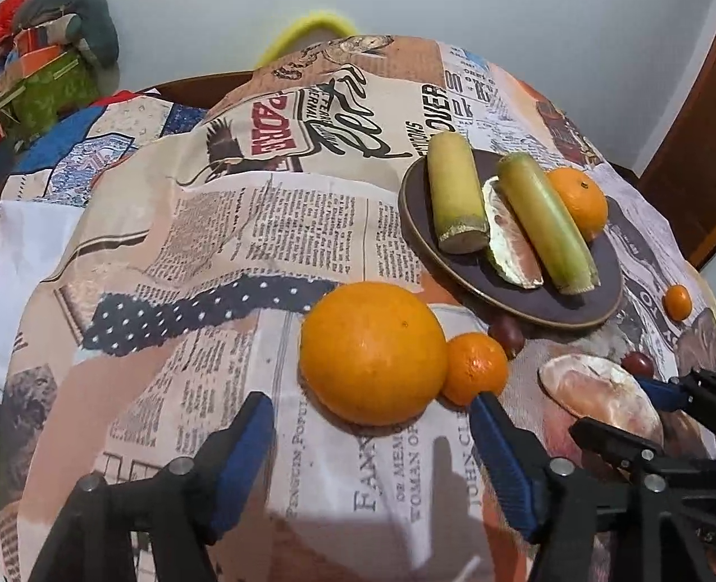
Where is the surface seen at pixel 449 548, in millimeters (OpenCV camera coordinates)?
(37, 107, 111)

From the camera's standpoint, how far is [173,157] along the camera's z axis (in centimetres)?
26.0

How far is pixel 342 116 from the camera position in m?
0.381

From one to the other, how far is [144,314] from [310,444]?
134 mm

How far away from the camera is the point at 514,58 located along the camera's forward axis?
4.004 feet

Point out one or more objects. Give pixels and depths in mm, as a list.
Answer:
- small mandarin [474,367]: 148 mm
- newspaper-print cloth [260,227]: 207 mm
- dark plate [541,310]: 201 mm
- peeled pomelo segment [599,395]: 155 mm

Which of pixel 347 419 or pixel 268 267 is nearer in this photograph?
pixel 347 419

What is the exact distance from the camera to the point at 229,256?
0.635 ft

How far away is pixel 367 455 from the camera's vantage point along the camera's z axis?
13.6cm

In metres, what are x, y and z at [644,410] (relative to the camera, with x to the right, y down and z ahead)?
(0.168, 0.068, 0.141)

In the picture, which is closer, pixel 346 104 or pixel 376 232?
pixel 376 232

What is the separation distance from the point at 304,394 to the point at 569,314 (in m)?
0.175

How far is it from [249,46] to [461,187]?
4.519ft

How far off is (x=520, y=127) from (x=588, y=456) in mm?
474

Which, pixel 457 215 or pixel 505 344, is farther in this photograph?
pixel 457 215

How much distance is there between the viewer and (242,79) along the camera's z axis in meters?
0.696

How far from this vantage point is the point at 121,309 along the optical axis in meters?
0.182

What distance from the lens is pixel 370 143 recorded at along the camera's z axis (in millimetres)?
331
